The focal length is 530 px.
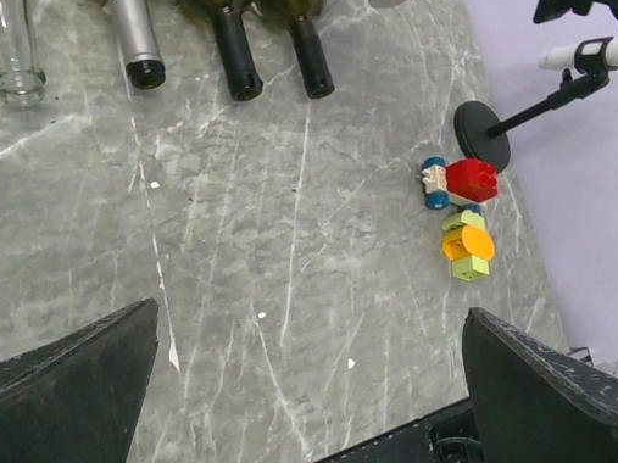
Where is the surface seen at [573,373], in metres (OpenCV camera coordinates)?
(0.048, 0.026, 0.093)

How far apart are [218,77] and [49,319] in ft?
0.90

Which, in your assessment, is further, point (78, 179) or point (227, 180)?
point (227, 180)

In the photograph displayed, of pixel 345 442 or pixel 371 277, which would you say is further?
pixel 371 277

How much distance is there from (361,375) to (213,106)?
11.57 inches

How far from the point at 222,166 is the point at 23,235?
17.8 cm

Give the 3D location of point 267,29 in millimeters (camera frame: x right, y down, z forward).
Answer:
(-44, -217, 576)

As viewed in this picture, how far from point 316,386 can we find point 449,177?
316mm

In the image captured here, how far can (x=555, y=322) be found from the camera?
0.76 meters

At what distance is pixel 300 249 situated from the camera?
0.51m

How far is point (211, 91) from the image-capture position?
1.659 feet

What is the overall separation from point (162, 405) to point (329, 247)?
0.23 meters

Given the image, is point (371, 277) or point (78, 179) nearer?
point (78, 179)

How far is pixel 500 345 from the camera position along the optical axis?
116 millimetres

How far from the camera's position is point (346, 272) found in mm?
539

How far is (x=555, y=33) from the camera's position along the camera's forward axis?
79.5cm

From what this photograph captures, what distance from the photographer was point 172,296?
0.42 metres

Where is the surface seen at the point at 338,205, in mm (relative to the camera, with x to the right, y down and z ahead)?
(32, -27, 561)

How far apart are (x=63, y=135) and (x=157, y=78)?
83mm

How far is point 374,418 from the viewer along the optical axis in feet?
1.65

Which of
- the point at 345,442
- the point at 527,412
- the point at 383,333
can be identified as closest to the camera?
the point at 527,412

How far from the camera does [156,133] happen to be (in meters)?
0.46

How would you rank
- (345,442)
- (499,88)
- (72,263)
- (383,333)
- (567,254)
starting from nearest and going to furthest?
(72,263), (345,442), (383,333), (567,254), (499,88)
